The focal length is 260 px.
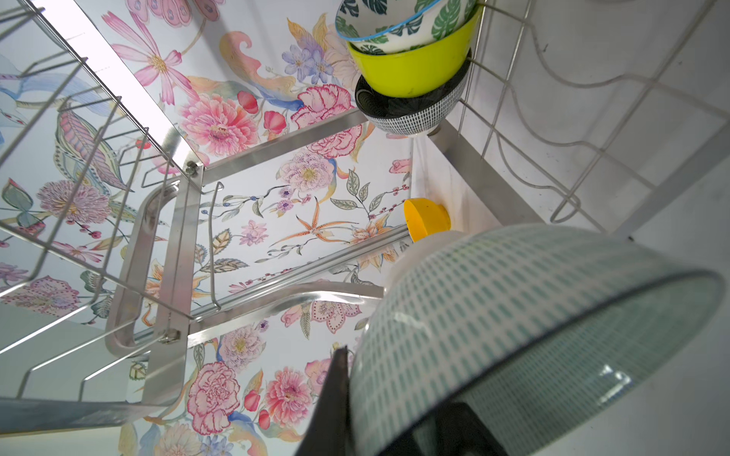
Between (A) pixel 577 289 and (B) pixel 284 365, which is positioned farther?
(B) pixel 284 365

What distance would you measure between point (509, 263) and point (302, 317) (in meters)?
0.80

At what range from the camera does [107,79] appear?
0.21 metres

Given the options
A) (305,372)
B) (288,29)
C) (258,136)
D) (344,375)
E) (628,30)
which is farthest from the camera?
(305,372)

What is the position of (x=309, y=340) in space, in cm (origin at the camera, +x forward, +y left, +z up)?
(75.8, 16.4, -30.6)

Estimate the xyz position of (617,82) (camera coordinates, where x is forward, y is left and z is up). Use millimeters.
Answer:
(132, -128, 69)

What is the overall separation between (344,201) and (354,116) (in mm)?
348

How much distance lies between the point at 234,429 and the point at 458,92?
2.817 feet

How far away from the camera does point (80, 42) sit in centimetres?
19.2

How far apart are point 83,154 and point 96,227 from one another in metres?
0.17

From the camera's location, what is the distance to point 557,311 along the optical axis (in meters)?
0.05

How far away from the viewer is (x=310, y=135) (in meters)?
0.33

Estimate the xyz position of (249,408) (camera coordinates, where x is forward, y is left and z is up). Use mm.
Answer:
(692, 310, -448)

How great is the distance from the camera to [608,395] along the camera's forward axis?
0.10 m

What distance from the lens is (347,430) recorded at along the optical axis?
0.07 metres

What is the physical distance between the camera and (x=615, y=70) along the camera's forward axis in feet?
0.43

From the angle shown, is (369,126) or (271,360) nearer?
(369,126)

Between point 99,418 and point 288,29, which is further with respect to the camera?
point 288,29

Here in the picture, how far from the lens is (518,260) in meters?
0.06

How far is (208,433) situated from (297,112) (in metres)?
0.78

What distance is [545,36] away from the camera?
0.511 feet

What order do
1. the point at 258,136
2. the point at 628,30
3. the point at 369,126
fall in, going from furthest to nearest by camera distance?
1. the point at 369,126
2. the point at 258,136
3. the point at 628,30

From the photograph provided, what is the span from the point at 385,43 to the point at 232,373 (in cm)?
85.3
